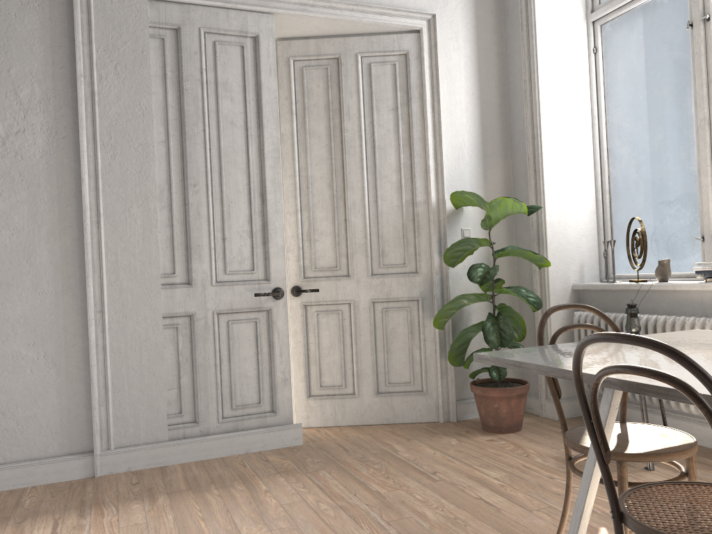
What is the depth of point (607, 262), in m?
4.26
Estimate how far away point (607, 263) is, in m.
4.13
